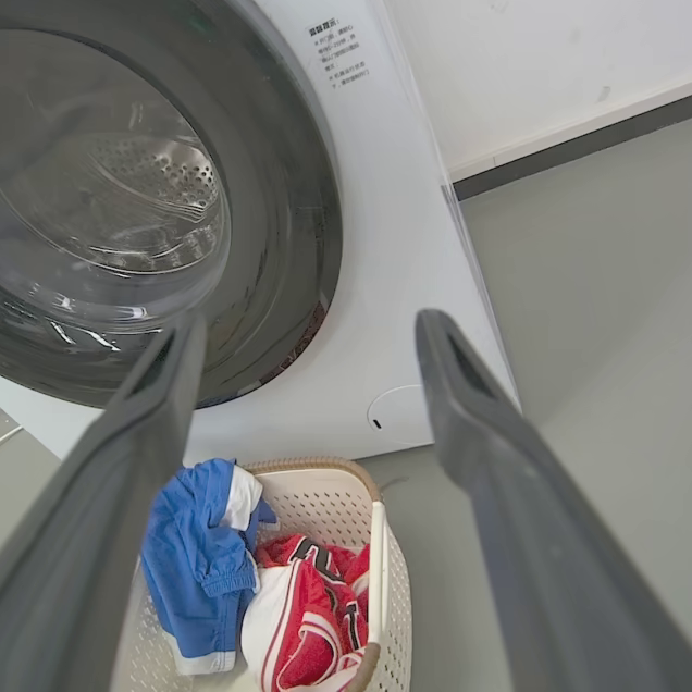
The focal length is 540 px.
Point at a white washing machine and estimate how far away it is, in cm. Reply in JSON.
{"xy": [65, 106], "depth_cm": 46.8}
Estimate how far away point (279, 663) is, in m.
0.496
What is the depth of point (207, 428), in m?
0.678
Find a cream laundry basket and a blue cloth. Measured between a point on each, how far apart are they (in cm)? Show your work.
Cream laundry basket: at (321, 494), depth ≈ 59.4 cm
Blue cloth: at (196, 552), depth ≈ 57.9 cm
Offset in the image plane ≈ 14.7 cm
Depth offset = 59.4 - 57.9 = 1.5 cm
Total distance = √(offset in the image plane² + depth offset²) = √(14.7² + 1.5²) = 14.8 cm
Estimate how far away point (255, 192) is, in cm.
43.0
